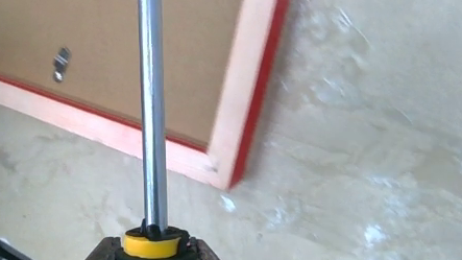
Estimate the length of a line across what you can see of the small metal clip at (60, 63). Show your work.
Actual size ≈ 2.2 cm
Edges: (55, 81), (65, 47)
Apparent size = sqrt((65 - 55)^2 + (81 - 47)^2) = 35 px
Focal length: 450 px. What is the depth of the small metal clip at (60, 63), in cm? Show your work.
Depth = focal length * actual size / apparent size = 450 * 2.2 / 35 = 28.3 cm
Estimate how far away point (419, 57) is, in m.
0.19
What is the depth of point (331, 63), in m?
0.21
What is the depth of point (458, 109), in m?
0.19
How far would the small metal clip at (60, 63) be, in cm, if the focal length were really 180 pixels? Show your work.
Depth = focal length * actual size / apparent size = 180 * 2.2 / 35 = 11.3 cm
